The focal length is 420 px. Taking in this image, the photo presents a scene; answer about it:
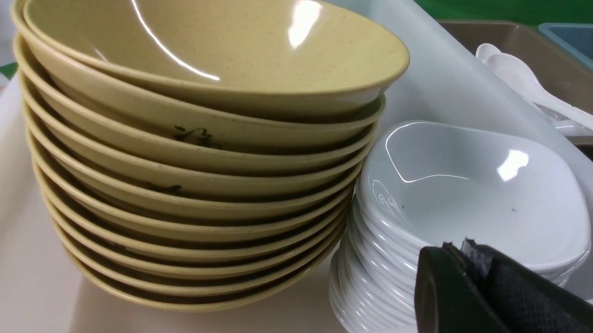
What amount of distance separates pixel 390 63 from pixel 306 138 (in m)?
0.102

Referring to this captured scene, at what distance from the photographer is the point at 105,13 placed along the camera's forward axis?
289 mm

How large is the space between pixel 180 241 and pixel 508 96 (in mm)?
306

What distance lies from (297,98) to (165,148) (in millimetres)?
63

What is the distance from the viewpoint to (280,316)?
32.0cm

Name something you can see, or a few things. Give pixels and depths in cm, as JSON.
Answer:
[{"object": "plates", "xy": [463, 184], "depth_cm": 29.9}]

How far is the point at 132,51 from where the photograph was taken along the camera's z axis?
30.7 centimetres

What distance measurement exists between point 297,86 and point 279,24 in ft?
0.195

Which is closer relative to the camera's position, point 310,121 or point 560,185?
point 310,121

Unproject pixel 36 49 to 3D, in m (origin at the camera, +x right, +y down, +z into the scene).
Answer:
(-0.121, -0.056, 0.194)

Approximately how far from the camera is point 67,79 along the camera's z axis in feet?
0.618

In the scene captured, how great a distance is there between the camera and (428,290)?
4.15 inches

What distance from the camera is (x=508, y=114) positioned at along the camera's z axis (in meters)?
0.354

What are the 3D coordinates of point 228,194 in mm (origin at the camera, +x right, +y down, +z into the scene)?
(-34, 12, 206)

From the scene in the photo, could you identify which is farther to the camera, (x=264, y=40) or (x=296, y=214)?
(x=264, y=40)

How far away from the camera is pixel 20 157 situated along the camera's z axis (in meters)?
0.296

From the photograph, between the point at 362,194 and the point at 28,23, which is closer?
the point at 28,23

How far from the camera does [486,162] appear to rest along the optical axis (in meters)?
0.304
